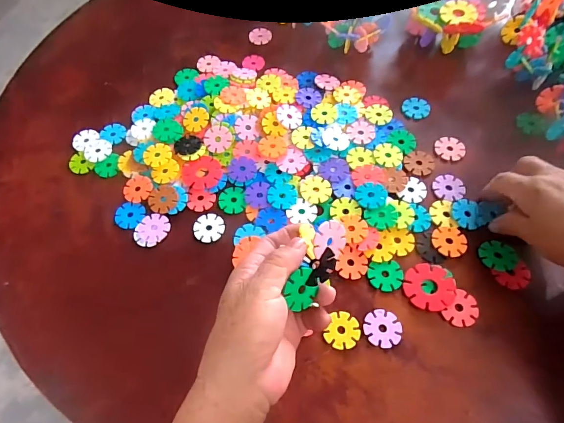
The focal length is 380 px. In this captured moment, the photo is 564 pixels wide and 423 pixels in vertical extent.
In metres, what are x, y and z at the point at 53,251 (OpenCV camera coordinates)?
(-0.231, 0.040, 0.364)

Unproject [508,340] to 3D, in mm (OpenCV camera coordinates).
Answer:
(190, 109, 332)

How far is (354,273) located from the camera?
0.36m

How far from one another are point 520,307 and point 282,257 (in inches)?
9.15

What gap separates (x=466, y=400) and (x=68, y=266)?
0.37 meters

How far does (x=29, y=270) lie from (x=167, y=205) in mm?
147

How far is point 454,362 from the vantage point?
32.3cm

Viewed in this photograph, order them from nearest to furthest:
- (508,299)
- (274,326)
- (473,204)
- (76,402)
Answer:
(274,326) → (76,402) → (508,299) → (473,204)

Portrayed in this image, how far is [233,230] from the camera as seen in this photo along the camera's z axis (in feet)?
1.25

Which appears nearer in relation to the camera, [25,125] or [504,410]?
[504,410]

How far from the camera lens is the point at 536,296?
0.35m

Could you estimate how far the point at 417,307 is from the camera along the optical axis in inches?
13.50

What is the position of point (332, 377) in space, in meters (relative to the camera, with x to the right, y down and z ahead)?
(0.041, 0.138, 0.315)

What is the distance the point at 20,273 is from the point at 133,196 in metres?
0.13

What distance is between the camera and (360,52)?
1.664 feet

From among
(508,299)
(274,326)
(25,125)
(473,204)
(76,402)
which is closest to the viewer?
(274,326)

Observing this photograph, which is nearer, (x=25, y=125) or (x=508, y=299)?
(x=508, y=299)

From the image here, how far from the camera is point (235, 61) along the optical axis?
0.49m

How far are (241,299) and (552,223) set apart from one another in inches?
9.67

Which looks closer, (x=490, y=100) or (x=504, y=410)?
(x=504, y=410)

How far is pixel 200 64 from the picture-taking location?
49.7 cm

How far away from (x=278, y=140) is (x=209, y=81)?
0.411 feet

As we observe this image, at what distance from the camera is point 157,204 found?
1.275ft
